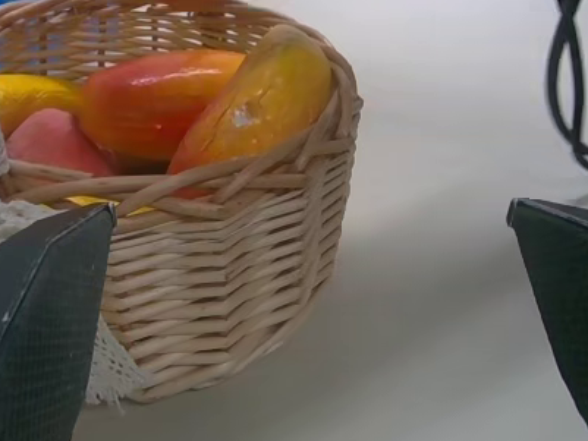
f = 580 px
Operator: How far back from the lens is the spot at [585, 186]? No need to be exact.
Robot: 37 cm
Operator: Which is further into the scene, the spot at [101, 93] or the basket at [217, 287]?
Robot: the spot at [101, 93]
